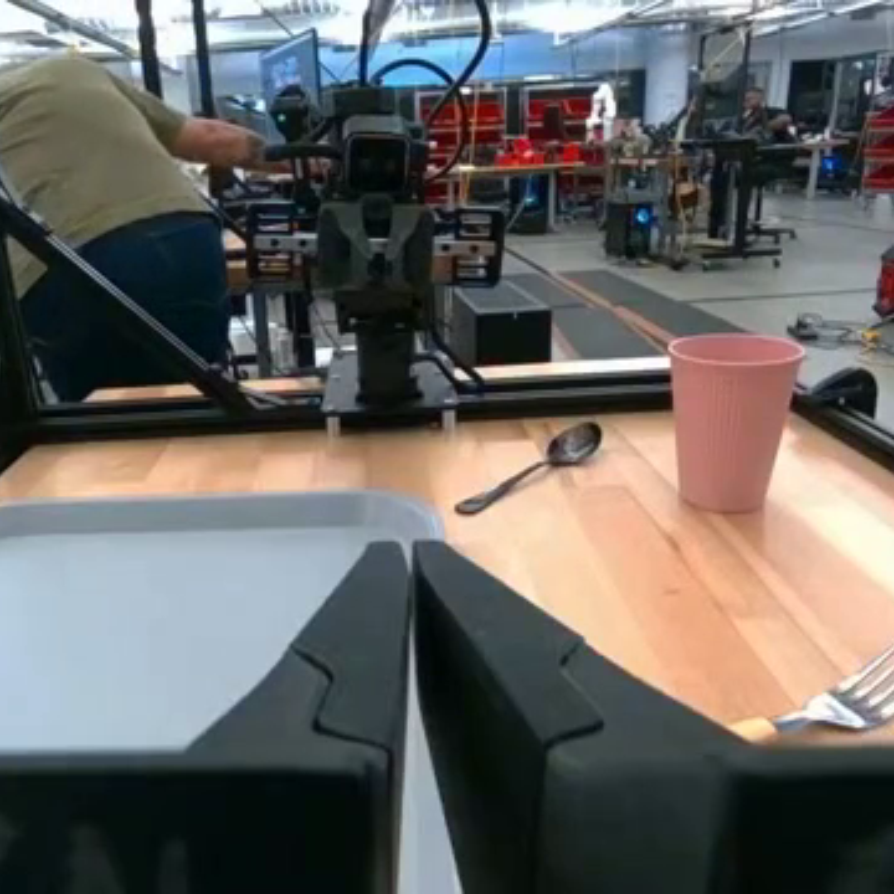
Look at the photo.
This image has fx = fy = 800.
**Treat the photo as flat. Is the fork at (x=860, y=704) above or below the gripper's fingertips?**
In the photo, the fork at (x=860, y=704) is below the gripper's fingertips.

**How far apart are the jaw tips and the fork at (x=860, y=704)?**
Right now, the fork at (x=860, y=704) is 343 millimeters from the gripper tips.

